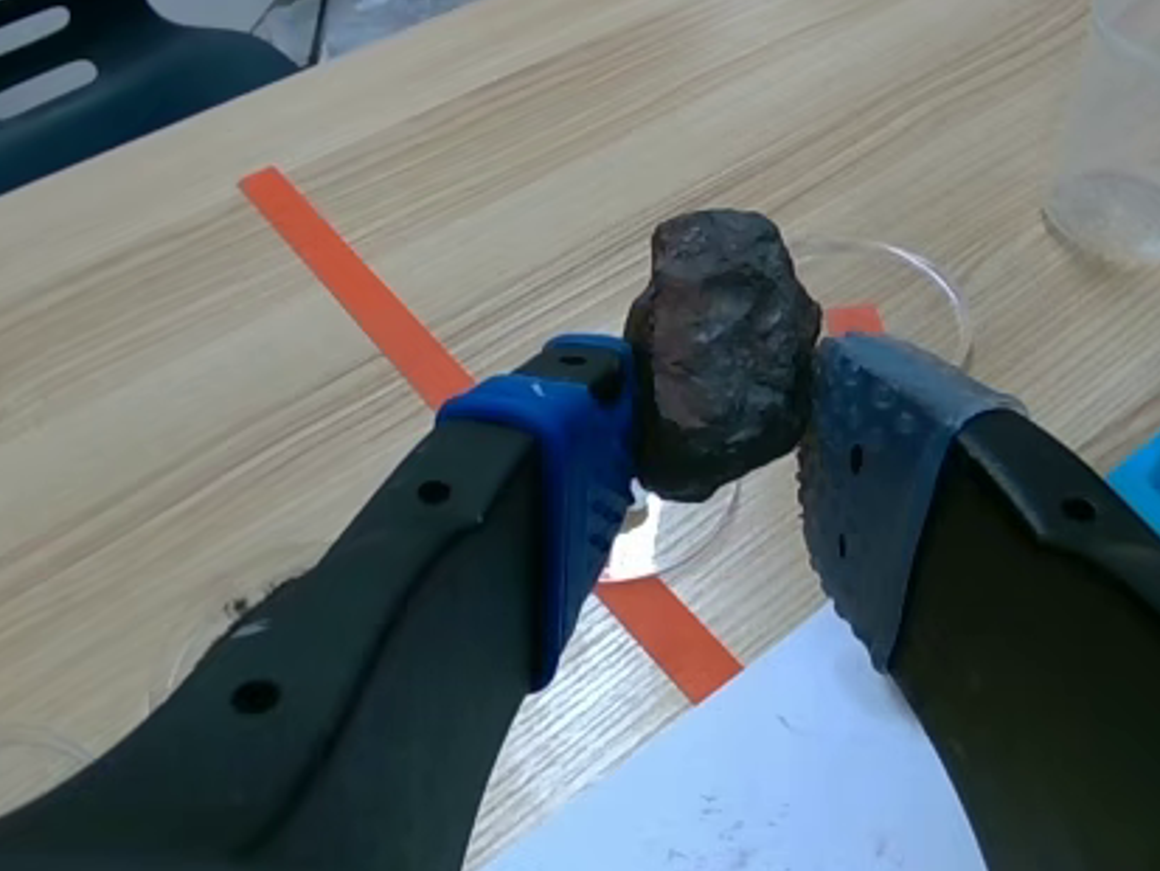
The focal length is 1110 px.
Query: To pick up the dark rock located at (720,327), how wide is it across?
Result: 0.023 metres
